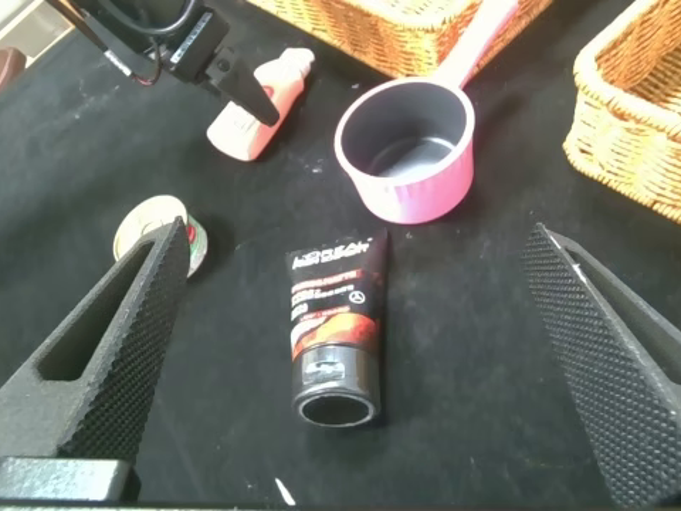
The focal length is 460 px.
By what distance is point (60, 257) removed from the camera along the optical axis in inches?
16.71

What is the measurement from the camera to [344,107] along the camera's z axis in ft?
1.302

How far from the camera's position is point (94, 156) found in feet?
1.588

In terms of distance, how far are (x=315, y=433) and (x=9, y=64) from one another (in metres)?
1.662

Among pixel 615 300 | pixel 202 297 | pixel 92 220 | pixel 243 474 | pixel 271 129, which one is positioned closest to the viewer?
pixel 615 300

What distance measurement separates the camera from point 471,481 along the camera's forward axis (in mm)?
238

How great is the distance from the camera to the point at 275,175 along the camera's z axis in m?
0.385

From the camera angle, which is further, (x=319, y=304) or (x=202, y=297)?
(x=202, y=297)

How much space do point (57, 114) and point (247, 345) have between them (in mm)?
440

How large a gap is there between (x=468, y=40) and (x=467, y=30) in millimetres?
10

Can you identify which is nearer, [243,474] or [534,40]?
[243,474]

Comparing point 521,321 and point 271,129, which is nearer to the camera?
point 521,321

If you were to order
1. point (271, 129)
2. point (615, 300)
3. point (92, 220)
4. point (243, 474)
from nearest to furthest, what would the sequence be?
point (615, 300) < point (243, 474) < point (271, 129) < point (92, 220)

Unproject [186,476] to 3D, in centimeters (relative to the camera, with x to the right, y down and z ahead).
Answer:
(-9.8, 14.0, 28.6)

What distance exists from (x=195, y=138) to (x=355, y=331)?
28.4cm

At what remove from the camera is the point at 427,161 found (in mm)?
343

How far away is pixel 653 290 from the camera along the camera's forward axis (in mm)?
255

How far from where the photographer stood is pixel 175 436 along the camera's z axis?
11.86 inches

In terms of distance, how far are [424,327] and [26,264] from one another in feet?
1.286

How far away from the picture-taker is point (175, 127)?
462 millimetres

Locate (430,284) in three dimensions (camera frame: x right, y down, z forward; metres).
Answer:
(0.057, 0.019, 0.297)

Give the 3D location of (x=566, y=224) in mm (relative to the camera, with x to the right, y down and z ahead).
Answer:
(138, -19, 287)

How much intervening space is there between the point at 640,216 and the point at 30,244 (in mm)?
517
